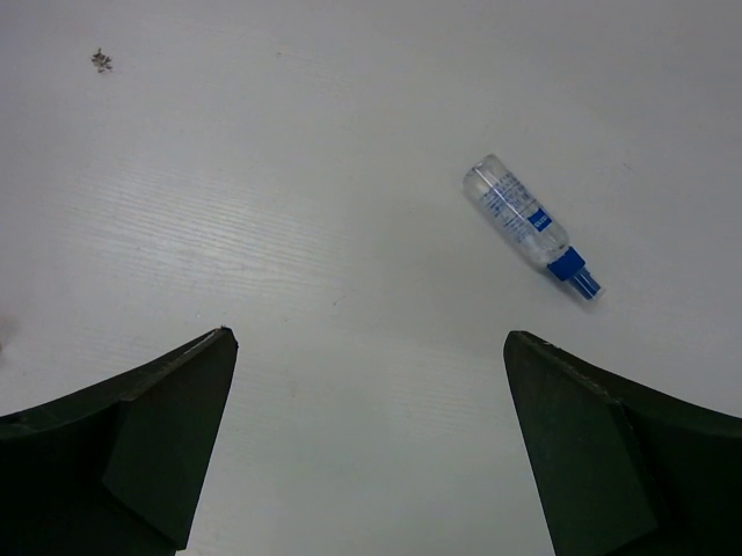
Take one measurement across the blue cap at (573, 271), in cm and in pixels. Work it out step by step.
Real size ≈ 3.8 cm
Endpoints: (560, 258), (597, 295)
Size in pixels = √((597 - 560)² + (295 - 258)²) = 52 px
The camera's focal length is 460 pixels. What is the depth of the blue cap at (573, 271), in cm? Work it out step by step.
Distance = focal length × real size / size in pixels = 460 × 3.8 / 52 = 33.6 cm
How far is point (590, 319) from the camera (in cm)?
33.9
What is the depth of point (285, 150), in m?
0.352
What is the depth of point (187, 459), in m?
0.114
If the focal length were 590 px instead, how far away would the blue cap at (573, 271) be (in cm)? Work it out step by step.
Distance = focal length × real size / size in pixels = 590 × 3.8 / 52 = 43.1 cm
